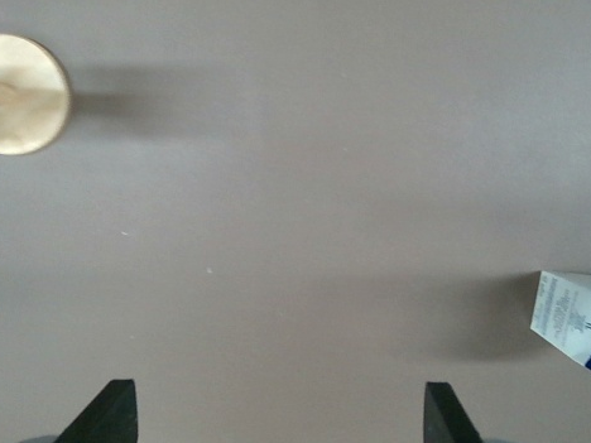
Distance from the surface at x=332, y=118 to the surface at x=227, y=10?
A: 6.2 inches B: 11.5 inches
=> A
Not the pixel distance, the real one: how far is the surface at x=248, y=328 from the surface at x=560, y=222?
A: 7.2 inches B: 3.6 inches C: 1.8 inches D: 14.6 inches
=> D
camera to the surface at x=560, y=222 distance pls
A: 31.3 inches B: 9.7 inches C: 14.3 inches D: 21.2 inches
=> D
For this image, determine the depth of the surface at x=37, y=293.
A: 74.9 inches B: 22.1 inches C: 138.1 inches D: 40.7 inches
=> B
